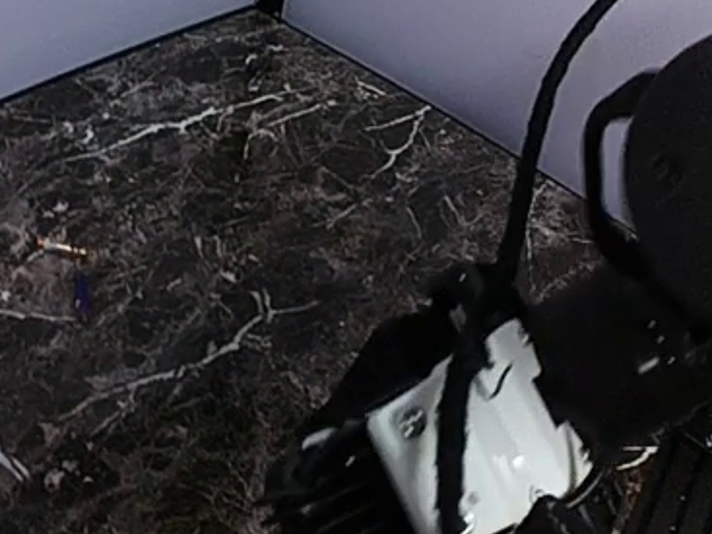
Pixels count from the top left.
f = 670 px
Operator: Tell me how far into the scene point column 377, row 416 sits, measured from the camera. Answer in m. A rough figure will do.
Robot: about 0.14 metres
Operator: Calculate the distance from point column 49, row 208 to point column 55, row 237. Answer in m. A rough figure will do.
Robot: about 0.04 metres
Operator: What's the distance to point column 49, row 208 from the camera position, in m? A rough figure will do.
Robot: about 0.54 metres
